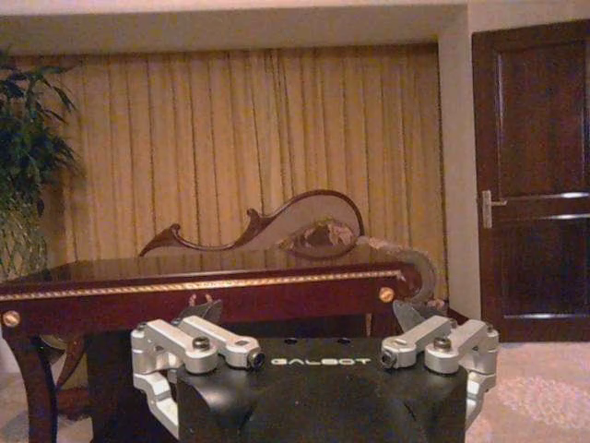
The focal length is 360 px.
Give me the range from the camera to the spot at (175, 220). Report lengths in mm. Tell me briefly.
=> From where the picture was taken, the spot at (175, 220) is about 3107 millimeters away.
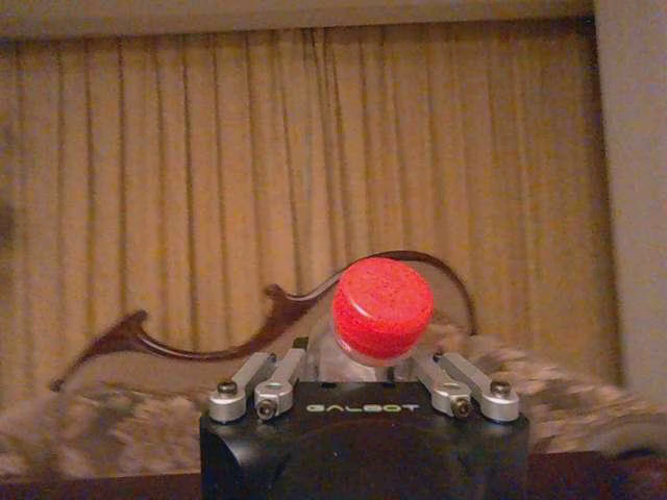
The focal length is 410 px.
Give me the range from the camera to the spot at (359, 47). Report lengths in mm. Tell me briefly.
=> From where the picture was taken, the spot at (359, 47) is about 2240 millimeters away.
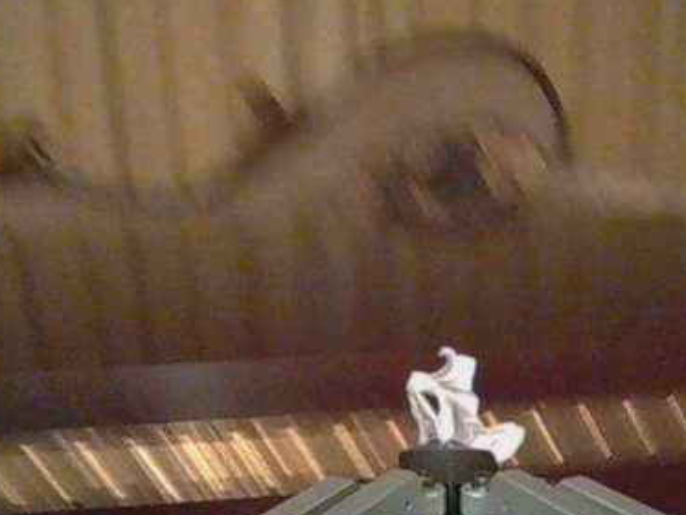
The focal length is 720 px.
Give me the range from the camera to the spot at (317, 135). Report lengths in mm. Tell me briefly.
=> From where the picture was taken, the spot at (317, 135) is about 1863 millimeters away.
